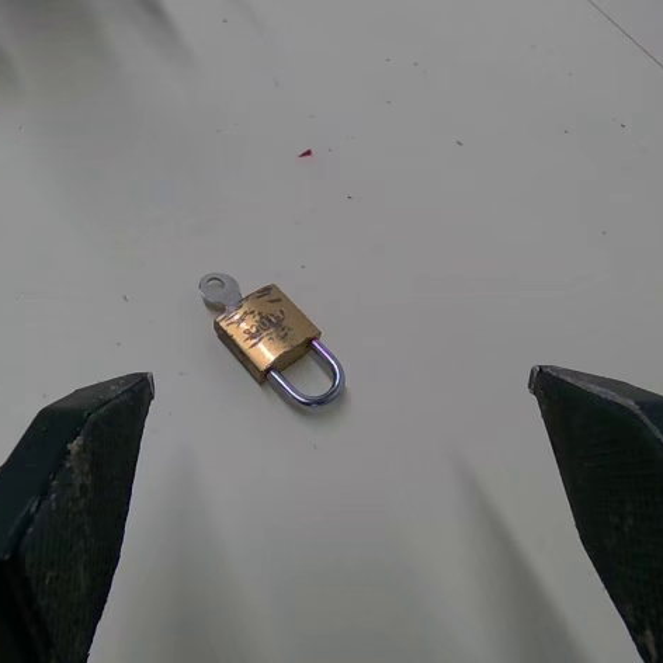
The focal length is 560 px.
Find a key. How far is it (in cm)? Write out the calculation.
Location: (218, 291)
Edges: (201, 292), (240, 292)
Span in pixels = 240 - 201 = 39 px
Actual span: about 1.3 cm
Distance = focal length * actual span / span in pixels = 560 * 1.3 / 39 = 18.7 cm
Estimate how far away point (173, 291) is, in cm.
17.8
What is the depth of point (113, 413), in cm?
8.2
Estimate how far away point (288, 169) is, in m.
0.213
